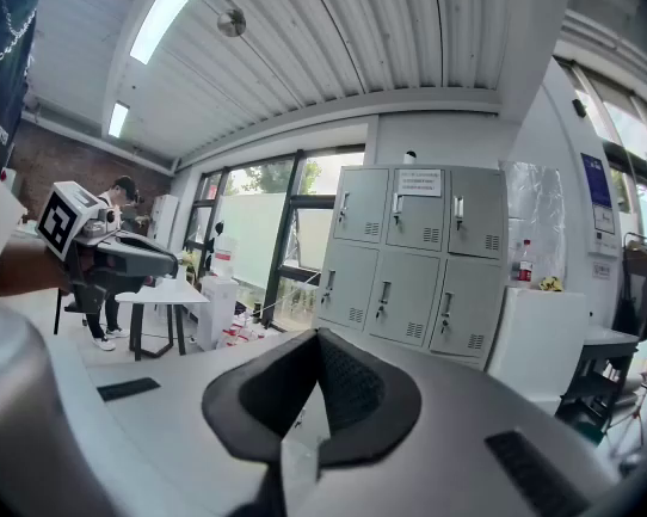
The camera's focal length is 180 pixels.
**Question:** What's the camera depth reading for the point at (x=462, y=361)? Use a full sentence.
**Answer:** The camera sees the point at (x=462, y=361) at a depth of 0.66 metres.

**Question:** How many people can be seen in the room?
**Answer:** There is one person in the room.

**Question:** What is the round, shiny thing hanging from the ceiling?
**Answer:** It looks like a silver metal dome or ball mounted on the ceiling.

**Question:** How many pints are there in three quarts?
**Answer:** Six pints

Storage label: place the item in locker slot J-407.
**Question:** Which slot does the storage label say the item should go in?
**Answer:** The item should go in slot J-407.

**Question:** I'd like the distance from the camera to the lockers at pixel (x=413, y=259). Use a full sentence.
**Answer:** The camera is separated from the lockers at pixel (x=413, y=259) by 0.81 metres.

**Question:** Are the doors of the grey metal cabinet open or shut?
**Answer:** They are shut.

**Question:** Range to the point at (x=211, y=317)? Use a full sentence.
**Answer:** Relative to the camera, the point at (x=211, y=317) sits at a depth of 1.69 metres.

